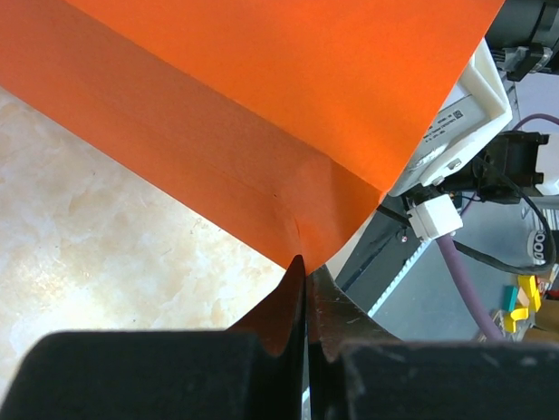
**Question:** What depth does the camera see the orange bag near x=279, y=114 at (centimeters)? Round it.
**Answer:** 9 cm, roughly.

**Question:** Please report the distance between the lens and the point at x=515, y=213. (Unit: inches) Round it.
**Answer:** Somewhere near 30 in.

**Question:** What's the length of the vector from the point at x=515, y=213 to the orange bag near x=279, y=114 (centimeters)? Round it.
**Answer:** The distance is about 84 cm.

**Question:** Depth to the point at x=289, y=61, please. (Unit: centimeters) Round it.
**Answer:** Its depth is about 9 cm.

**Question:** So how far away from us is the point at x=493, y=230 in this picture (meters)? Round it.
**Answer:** 0.71 m, roughly.

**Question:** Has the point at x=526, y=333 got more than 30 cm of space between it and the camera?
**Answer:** yes

